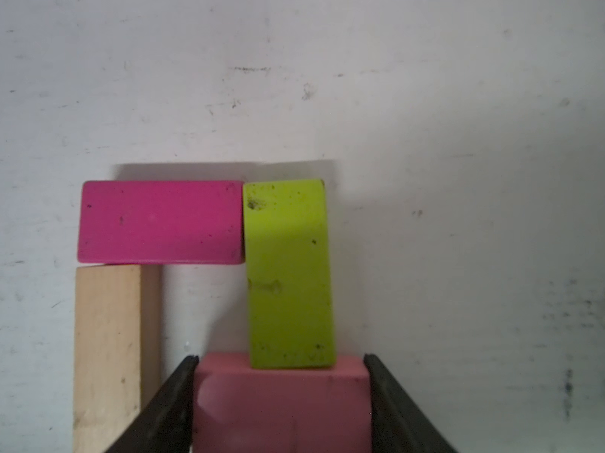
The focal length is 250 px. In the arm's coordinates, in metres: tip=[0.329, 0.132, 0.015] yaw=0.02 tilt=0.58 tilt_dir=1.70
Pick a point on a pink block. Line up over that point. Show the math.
Pink block: at (281, 400)
Going straight down, the gripper lands at: (282, 368)
Gap right in the picture ≈ 0.000 m
Gap up in the picture ≈ -0.004 m
Picture right, in the arm's axes = (cos(yaw), sin(yaw)) = (cos(0.02), sin(0.02)) = (1.000, 0.020)
Picture up, in the arm's axes = (-sin(yaw), cos(yaw)) = (-0.020, 1.000)
Move = gap right × picture right + gap up × picture up = 0.000 × (1.000, 0.020) + (-0.004) × (-0.020, 1.000) = (0.000, -0.004) m
Goal = tip + move = (0.329, 0.132) + (0.000, -0.004) = (0.329, 0.128) m
Distance to move = √(0.000² + (-0.004)²) = 0.004 m
Lined up before the move (within 0.02 m)? 0.004 < 0.02, so yes
